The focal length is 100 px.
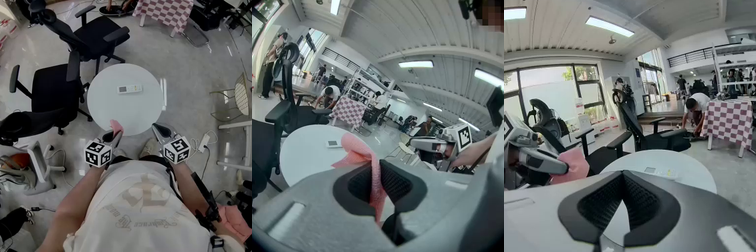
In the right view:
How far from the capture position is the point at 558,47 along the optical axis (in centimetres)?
195.4

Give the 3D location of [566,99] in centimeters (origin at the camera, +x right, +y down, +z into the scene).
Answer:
(-200.4, -81.4, 277.6)

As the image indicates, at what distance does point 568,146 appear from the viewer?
2.557 metres

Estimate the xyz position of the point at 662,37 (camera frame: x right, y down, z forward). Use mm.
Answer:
(1079, -2781, 2455)

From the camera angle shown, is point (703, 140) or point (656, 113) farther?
point (656, 113)

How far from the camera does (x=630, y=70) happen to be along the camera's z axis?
4.169 meters

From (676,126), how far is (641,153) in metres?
2.294

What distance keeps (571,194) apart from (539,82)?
3.544 meters

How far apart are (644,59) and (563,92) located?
414.1cm

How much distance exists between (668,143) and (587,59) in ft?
11.771

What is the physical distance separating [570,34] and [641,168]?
10.084 ft

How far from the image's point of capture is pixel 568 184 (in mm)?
64

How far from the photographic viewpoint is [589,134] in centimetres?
270.5

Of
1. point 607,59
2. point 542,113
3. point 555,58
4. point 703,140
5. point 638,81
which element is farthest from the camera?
point 638,81

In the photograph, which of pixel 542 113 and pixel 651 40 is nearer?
pixel 542 113

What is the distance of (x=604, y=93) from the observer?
353.5cm

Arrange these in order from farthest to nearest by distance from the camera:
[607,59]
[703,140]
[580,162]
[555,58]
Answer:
[607,59] > [555,58] > [703,140] > [580,162]

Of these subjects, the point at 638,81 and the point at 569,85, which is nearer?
the point at 569,85

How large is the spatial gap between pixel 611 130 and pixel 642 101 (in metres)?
2.041

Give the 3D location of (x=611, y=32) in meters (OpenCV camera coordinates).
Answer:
(-0.457, -2.531, 2.071)

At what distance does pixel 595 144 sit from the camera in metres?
2.734

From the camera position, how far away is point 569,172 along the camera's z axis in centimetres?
17.8

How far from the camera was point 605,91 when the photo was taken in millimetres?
3473
